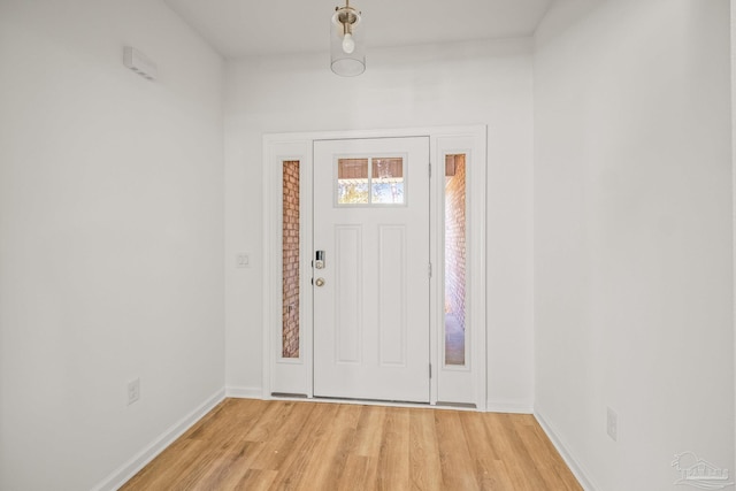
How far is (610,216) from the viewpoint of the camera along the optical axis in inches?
65.1

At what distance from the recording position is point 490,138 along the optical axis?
8.82 ft

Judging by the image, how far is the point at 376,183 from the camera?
9.23 ft

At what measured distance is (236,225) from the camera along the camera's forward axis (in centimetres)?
295

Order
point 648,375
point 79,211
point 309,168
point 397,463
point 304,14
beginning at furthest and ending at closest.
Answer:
point 309,168 → point 304,14 → point 397,463 → point 79,211 → point 648,375

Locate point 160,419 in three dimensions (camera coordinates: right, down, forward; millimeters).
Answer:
(-1234, 1032, 2203)

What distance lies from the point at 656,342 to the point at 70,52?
263 centimetres

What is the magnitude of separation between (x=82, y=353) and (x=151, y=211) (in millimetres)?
821

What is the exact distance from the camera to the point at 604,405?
1.70 m

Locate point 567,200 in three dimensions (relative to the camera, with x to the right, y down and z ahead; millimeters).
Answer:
(1122, -252, 2084)

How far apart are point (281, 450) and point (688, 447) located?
1897 mm

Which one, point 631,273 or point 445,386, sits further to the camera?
point 445,386

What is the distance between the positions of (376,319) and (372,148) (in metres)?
1.29

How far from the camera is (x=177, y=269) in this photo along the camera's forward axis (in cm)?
236

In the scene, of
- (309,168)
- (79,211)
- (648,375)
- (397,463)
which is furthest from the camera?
(309,168)

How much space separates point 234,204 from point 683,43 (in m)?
2.75

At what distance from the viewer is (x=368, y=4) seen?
2273 mm

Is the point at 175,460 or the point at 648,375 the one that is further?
the point at 175,460

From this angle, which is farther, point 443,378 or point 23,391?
point 443,378

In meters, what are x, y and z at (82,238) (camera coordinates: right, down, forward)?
(-1.29, -0.03, 1.67)

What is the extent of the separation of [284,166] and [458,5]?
1623 millimetres

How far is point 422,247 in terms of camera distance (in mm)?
2750

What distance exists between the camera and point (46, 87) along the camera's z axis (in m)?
1.50
